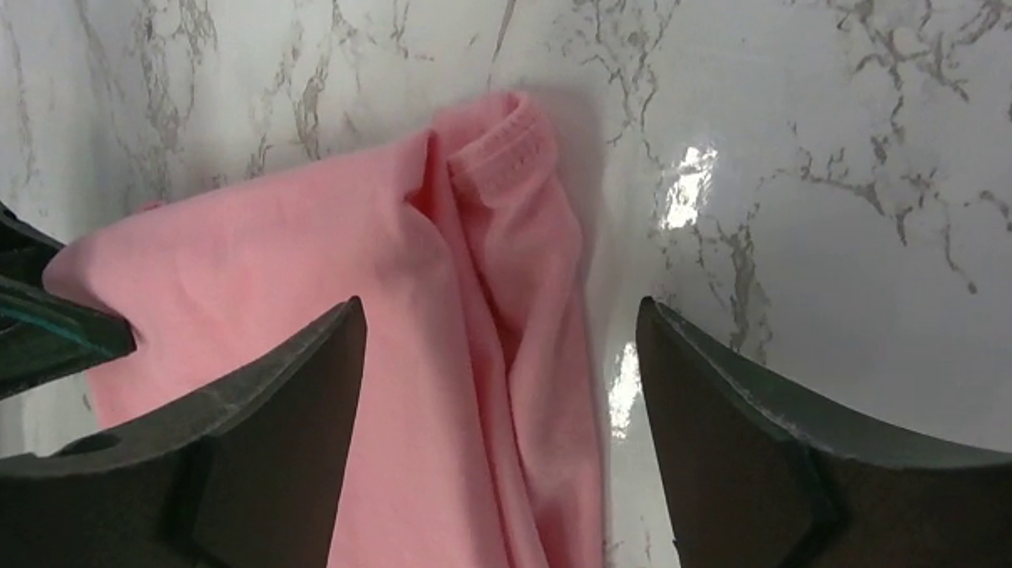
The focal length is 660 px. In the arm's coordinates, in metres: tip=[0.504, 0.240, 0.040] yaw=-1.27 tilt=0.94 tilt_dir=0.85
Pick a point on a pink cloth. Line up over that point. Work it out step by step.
Pink cloth: at (469, 518)
Going straight down, the gripper lands at: (527, 310)
Offset right in the picture ≈ -0.008 m
Offset up in the picture ≈ -0.050 m
Picture right, in the arm's axes = (cos(yaw), sin(yaw)) = (cos(-1.27), sin(-1.27)) = (0.296, -0.955)
Picture up, in the arm's axes = (-sin(yaw), cos(yaw)) = (0.955, 0.296)
Move = offset right × picture right + offset up × picture up = -0.008 × (0.296, -0.955) + (-0.050) × (0.955, 0.296) = (-0.050, -0.007) m
New position = tip + move = (0.504, 0.240) + (-0.050, -0.007) = (0.454, 0.233) m
Distance to move = √((-0.050)² + (-0.007)²) = 0.050 m
Lined up before moving (within 0.02 m)? 0.050 ≥ 0.02, so no
